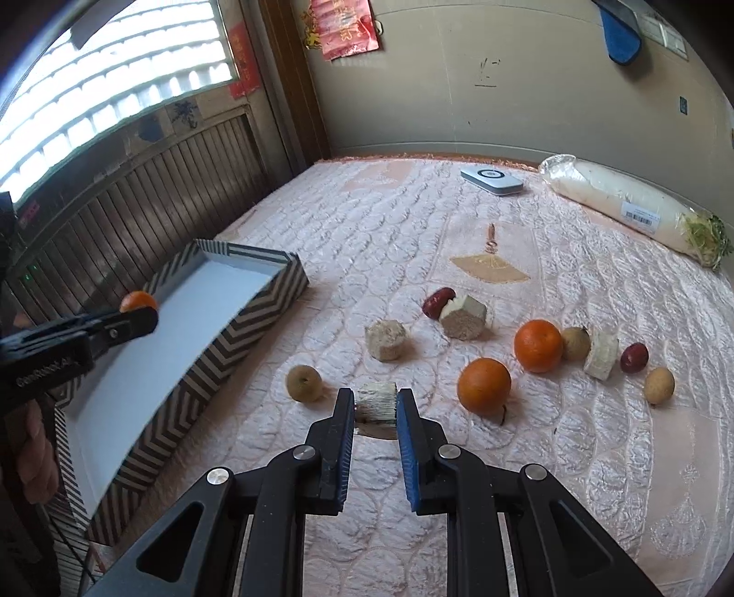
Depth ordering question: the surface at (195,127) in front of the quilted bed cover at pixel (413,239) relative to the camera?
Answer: No
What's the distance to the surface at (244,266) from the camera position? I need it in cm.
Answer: 30.5 cm
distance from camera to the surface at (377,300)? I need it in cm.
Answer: 23.5 cm
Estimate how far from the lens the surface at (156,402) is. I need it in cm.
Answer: 20.2 cm
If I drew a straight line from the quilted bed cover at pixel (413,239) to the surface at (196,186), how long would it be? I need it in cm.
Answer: 48.0 cm
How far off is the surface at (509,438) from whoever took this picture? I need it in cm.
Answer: 14.0 cm
